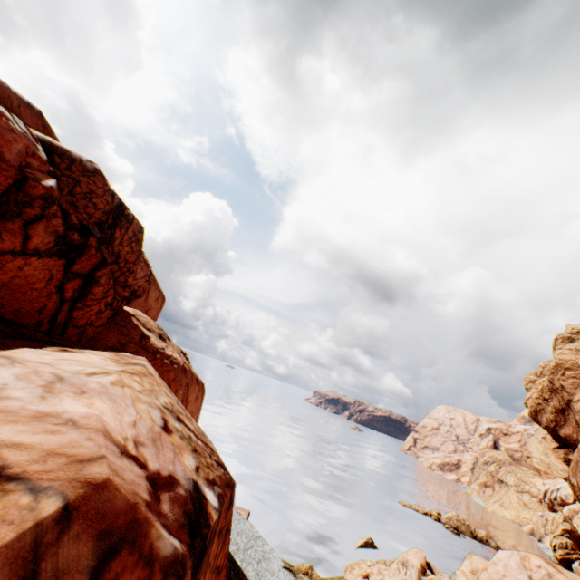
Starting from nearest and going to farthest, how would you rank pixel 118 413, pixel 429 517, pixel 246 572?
1. pixel 118 413
2. pixel 246 572
3. pixel 429 517

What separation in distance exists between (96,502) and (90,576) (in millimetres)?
664

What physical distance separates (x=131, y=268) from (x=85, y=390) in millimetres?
13657

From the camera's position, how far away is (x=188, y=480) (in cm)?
555

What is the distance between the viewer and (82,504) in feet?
11.0

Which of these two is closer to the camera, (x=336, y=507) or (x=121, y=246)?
(x=121, y=246)

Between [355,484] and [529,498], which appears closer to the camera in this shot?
[355,484]

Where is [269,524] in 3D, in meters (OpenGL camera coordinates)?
(-2.45, -28.10, -34.78)

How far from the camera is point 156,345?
60.6 feet

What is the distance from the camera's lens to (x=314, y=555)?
103ft

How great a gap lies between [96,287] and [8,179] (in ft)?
17.2

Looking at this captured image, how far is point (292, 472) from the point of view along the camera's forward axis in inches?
2190

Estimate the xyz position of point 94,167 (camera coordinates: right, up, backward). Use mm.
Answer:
(-9523, 5988, -14141)

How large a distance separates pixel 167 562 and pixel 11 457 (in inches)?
92.3

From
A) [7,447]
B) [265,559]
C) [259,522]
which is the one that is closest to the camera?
[7,447]

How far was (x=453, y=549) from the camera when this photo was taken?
45.4m

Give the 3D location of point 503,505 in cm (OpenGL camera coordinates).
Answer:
(5814, -5863, -7900)

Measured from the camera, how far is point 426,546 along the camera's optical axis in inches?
1710

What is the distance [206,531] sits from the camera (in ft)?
15.8

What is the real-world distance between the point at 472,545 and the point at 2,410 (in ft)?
235

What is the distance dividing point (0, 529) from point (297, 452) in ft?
258

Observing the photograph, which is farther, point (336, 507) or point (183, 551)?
point (336, 507)

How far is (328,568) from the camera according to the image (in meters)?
30.0
